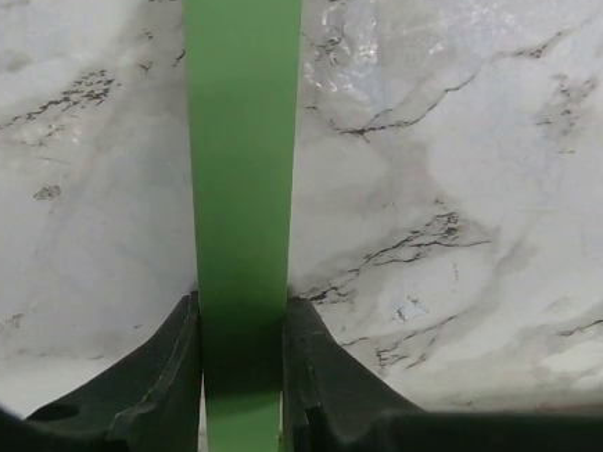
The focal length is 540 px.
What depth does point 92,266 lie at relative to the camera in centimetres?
13.8

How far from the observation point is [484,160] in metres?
0.141

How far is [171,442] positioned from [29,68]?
0.080 meters

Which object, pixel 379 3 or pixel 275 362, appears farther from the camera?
pixel 275 362

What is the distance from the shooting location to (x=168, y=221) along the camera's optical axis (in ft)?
0.441

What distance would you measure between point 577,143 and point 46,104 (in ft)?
0.424

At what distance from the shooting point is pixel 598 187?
0.152 m

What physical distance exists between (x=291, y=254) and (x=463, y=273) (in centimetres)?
5.2

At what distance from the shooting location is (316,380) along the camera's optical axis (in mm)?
87

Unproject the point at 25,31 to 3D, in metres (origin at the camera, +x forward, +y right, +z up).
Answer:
(0.107, -0.055, 0.039)

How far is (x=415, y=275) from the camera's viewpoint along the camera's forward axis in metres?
0.157

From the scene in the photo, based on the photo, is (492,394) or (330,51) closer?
(330,51)

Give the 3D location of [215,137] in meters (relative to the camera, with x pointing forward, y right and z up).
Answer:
(0.105, -0.017, 0.017)

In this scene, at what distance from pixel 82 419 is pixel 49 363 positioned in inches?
3.84

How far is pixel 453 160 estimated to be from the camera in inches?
5.48

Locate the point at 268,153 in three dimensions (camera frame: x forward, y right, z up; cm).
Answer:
(10.7, -0.7, 1.4)

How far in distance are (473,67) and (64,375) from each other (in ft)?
0.454

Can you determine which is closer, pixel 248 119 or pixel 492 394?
pixel 248 119

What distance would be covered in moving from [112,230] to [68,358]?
0.046 m

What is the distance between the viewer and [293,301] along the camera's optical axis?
0.135 metres

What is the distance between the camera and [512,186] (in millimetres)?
147

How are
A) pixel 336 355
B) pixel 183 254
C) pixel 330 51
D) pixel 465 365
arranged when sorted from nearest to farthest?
pixel 336 355 < pixel 330 51 < pixel 183 254 < pixel 465 365

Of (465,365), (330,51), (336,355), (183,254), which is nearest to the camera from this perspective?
(336,355)
